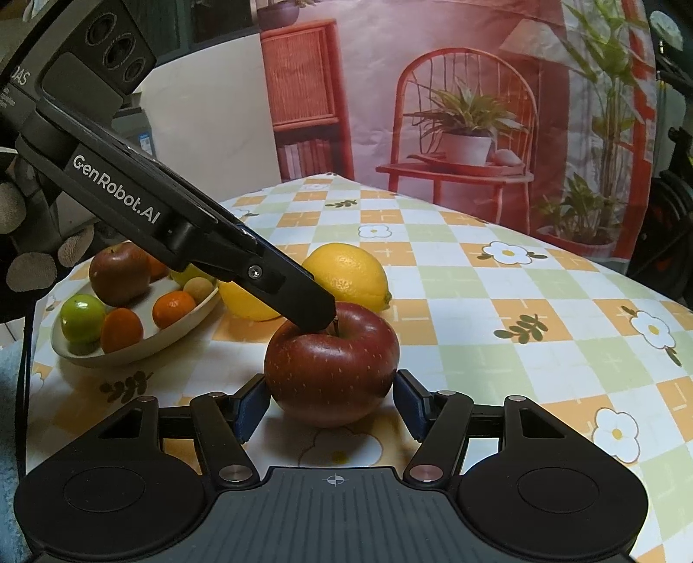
<question>Which direction, left or right, is a sideways-moving arm going if it passes over the apple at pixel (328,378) before the green fruit at pixel (82,313)?</question>
<answer>left</answer>
<question>From the camera's viewpoint, would 'go left of the green fruit at pixel (82,313)' be a good hint for finding the apple?</question>
<answer>no</answer>
<question>Is it correct to say that the green fruit at pixel (82,313) sits nearer to the camera than the apple?</question>
<answer>no</answer>
<question>Would the apple need a longer hook than the green fruit at pixel (82,313) to pull it in to the camera?</question>
<answer>no</answer>
